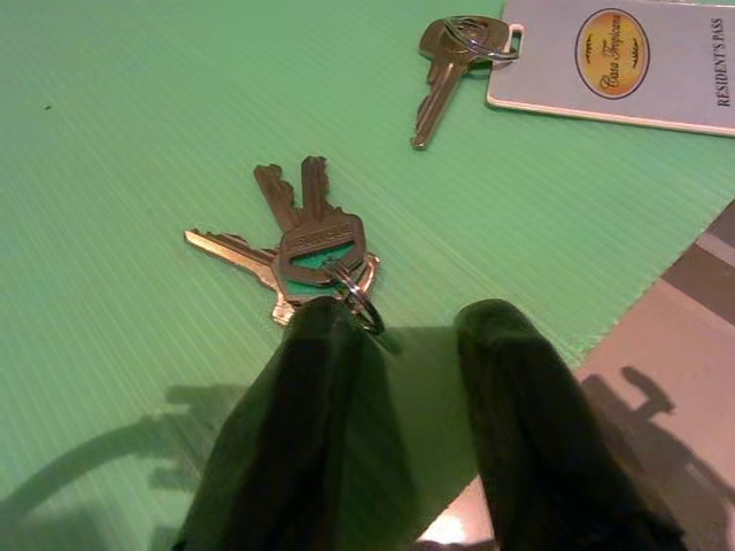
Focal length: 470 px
[request] Looking at this photo, what's the depth of the white tag at x=626, y=59?
[reply] In camera coordinates, the white tag at x=626, y=59 has a depth of 0.145 m.
[request] Depth estimate for the surface at x=68, y=249, please.
[reply] Measured from the camera, the surface at x=68, y=249 is 0.140 m away.
[request] Depth reading at the surface at x=164, y=388?
[reply] The z-distance from the camera to the surface at x=164, y=388 is 0.116 m.
